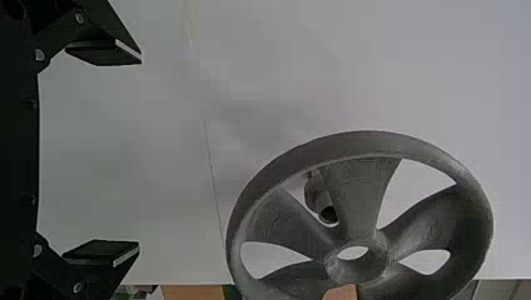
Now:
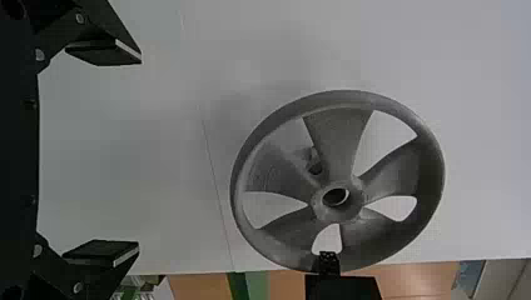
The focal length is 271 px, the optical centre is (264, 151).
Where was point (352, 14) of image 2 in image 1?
[355, 41]
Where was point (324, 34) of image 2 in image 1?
[328, 59]
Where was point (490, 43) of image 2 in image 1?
[485, 73]
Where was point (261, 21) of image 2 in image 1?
[267, 45]
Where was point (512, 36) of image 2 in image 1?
[506, 68]
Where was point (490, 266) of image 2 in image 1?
[482, 289]
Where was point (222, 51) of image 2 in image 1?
[228, 71]
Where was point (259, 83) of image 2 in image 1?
[263, 102]
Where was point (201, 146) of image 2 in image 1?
[203, 161]
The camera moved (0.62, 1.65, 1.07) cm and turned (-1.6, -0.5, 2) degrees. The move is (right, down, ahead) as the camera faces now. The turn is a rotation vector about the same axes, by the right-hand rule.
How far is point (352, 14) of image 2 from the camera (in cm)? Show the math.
In image 1: (355, 41)
Lens distortion: small
Corrected for the turn = (355, 41) rotated by (1.6, 0.5, -2) degrees = (355, 29)
Disparity in y = 29 - 14 = 15 px
Pixels from centre = 29 - 151 = -122 px
Depth = (focal length * move down - pixels from centre * move ahead) / disparity = (271 * 1.65 - (-122) * 1.07) / 15 = (447.15 - (-130.54)) / 15 = 577.69 / 15 = 38.5 cm
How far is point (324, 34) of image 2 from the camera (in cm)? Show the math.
In image 1: (328, 59)
Lens distortion: small
Corrected for the turn = (328, 59) rotated by (1.6, 0.5, -2) degrees = (328, 48)
Disparity in y = 48 - 34 = 14 px
Pixels from centre = 48 - 151 = -103 px
Depth = (focal length * move down - pixels from centre * move ahead) / disparity = (271 * 1.65 - (-103) * 1.07) / 14 = (447.15 - (-110.21)) / 14 = 557.36 / 14 = 39.8 cm
